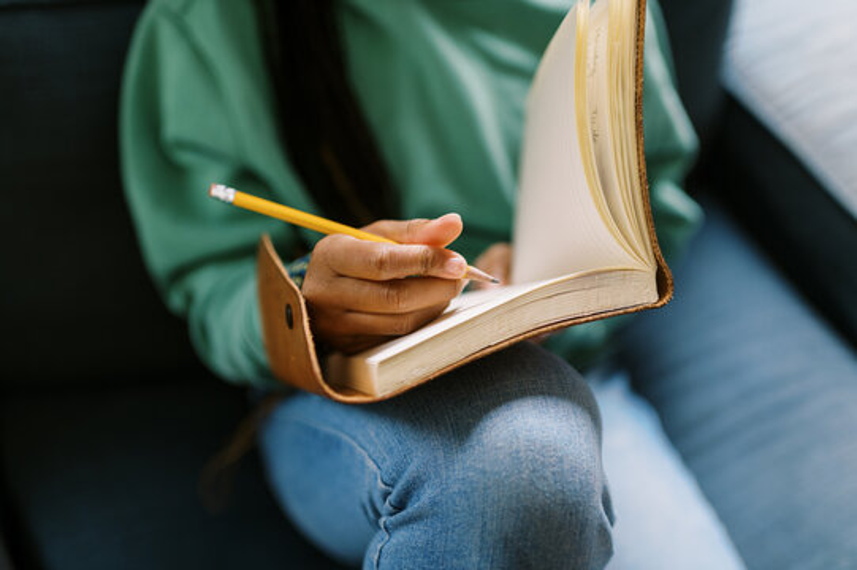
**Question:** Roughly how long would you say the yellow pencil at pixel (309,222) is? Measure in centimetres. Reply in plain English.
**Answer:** It comes to about 17.5cm.

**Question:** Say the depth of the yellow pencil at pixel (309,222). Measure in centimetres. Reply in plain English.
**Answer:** Roughly 54.4cm from the viewpoint.

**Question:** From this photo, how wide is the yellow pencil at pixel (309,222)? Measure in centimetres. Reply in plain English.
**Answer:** About 0.8cm.

